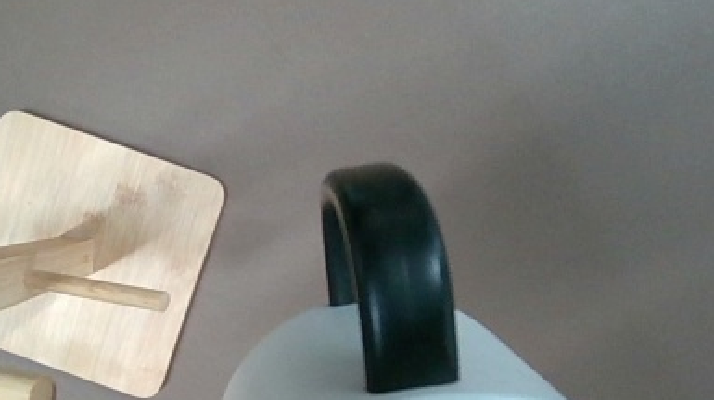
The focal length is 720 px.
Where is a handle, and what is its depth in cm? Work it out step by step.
Position in the image: (384, 245)
Edge pixels: (374, 165), (402, 388)
Size in the image = sqrt((402 - 374)^2 + (388 - 165)^2) = 225 px
Actual size ≈ 4.0 cm
Depth = focal length * actual size / size in the image = 720 * 4.0 / 225 = 12.8 cm
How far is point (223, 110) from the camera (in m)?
0.48
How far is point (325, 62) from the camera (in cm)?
47.4
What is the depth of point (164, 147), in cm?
48.8
